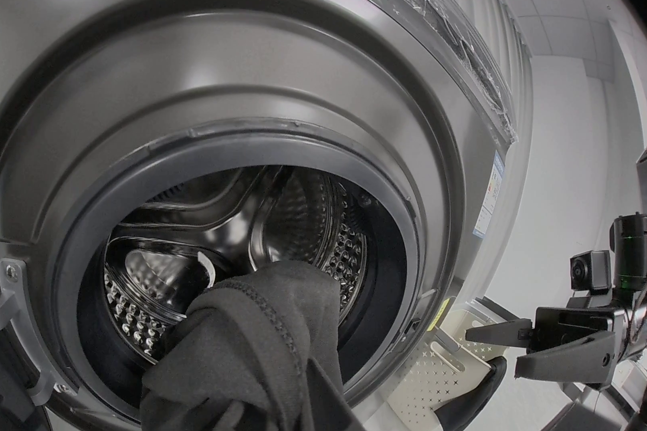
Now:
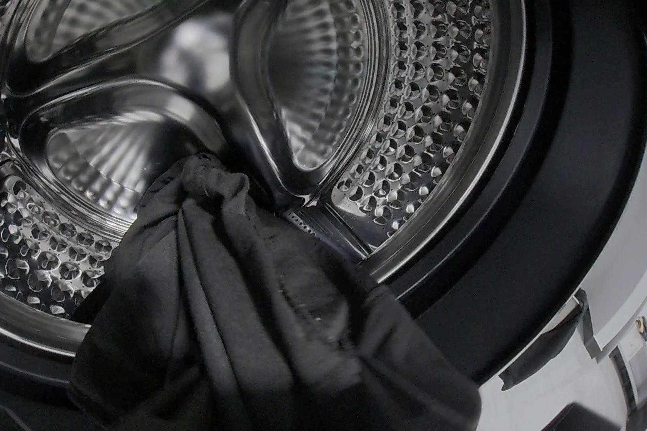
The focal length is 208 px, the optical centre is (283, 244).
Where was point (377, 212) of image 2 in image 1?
hidden
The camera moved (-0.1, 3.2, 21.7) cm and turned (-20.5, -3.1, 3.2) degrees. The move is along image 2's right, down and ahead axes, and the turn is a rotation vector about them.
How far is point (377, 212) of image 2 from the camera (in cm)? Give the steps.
Match in image 1: hidden, so can't triangulate
Estimated depth ≈ 26.3 cm
